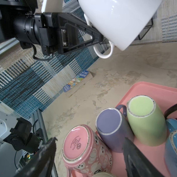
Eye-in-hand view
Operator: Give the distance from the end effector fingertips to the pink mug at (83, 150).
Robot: ~5.1 in.
